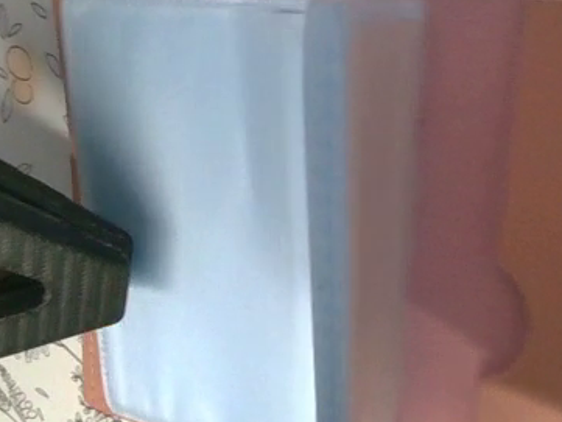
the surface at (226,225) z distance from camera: 13.0 centimetres.
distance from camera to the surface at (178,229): 13.7 centimetres.
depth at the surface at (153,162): 13.7 centimetres.
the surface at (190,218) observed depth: 13.4 centimetres.
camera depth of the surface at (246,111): 12.2 centimetres.
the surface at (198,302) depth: 13.9 centimetres.
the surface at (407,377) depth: 12.2 centimetres.
